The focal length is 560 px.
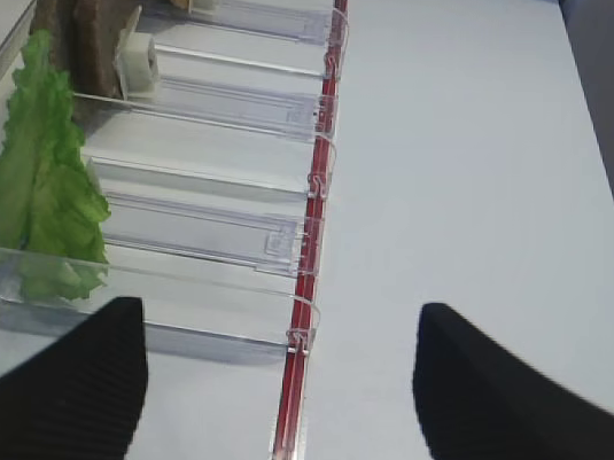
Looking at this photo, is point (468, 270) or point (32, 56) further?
point (468, 270)

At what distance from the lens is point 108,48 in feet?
1.08

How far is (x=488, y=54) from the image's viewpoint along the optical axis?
0.47 meters

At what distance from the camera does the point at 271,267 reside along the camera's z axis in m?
0.33

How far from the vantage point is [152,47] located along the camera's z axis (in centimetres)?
36.4

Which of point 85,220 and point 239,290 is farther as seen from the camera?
point 239,290

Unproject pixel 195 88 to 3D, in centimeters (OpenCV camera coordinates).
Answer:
(-8.1, -10.3, 40.2)

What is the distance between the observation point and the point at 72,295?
28.5cm

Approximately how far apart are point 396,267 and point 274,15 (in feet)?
0.81

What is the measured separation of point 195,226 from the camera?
33.6cm

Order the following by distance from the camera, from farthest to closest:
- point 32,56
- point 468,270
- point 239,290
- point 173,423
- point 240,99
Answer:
1. point 240,99
2. point 468,270
3. point 239,290
4. point 173,423
5. point 32,56

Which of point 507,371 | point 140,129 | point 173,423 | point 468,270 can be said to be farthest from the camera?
point 140,129

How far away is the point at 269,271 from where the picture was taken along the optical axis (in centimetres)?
32.5

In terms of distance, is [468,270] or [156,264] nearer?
[156,264]

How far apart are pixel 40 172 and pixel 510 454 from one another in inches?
9.59

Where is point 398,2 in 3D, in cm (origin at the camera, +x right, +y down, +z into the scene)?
(8.0, -20.0, 49.2)

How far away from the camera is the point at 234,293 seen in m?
0.32

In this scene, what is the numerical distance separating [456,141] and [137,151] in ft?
0.73

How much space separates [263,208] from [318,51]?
16.2 centimetres

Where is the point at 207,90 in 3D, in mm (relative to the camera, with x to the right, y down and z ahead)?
(-73, -102, 404)

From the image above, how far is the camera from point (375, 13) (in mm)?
480

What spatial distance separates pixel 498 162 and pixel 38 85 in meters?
0.30

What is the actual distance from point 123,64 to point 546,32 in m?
0.36
